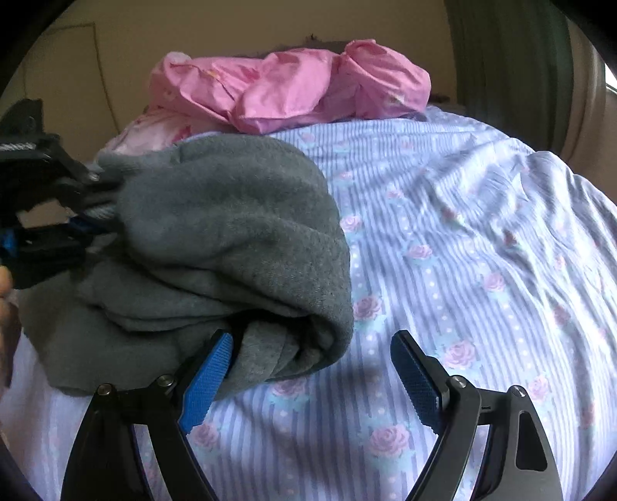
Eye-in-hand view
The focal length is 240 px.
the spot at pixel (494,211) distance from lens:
18.9 centimetres
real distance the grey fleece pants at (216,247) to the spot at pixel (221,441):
10.9 centimetres
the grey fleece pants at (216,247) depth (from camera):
9.0 centimetres
